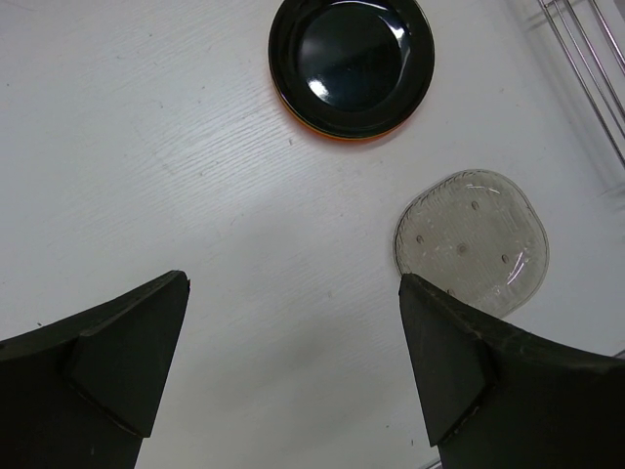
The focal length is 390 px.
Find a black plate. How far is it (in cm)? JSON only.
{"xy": [353, 61], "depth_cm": 35.3}
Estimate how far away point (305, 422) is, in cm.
37.7
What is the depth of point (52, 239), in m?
0.36
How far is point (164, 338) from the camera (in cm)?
12.9
